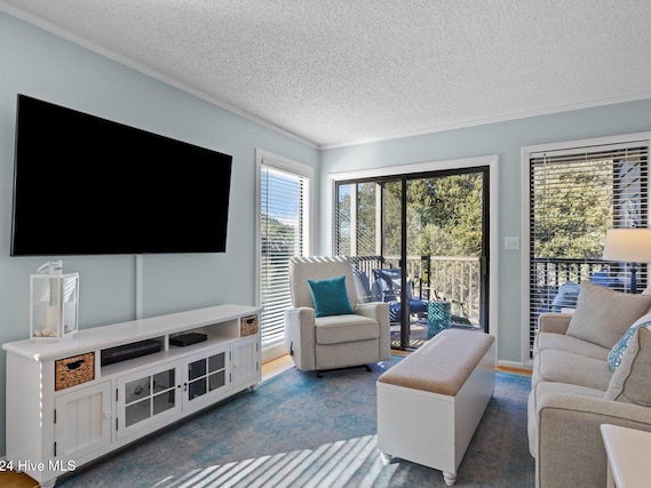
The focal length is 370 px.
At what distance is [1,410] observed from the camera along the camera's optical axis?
205 cm

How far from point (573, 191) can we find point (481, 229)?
871 mm

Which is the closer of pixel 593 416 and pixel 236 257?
pixel 593 416

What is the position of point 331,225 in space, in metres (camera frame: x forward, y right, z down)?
(4.69, 0.08, -0.23)

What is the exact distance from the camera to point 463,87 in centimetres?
298

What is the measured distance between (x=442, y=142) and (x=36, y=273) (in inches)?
143

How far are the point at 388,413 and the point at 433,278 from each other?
2.38m

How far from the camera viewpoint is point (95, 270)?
2449 mm

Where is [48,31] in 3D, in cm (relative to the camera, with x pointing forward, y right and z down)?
(223, -161, -124)

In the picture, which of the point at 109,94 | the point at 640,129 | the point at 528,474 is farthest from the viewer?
the point at 640,129

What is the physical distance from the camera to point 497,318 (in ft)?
11.9

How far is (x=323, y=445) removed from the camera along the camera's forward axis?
221 centimetres

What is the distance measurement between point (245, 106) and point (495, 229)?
105 inches

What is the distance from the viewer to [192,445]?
2231mm

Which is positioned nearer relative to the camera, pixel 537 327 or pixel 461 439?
pixel 461 439

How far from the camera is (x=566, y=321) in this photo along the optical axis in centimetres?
281

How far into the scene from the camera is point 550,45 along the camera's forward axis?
2326 millimetres

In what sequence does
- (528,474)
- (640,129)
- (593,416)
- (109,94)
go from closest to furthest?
(593,416)
(528,474)
(109,94)
(640,129)

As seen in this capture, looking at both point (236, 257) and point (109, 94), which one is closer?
point (109, 94)

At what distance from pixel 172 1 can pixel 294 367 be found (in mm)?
3000

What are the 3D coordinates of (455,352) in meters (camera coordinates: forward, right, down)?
(2.35, 0.83, 0.69)

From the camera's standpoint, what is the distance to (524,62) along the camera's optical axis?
2.56 meters

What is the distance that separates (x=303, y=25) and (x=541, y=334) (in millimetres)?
2697
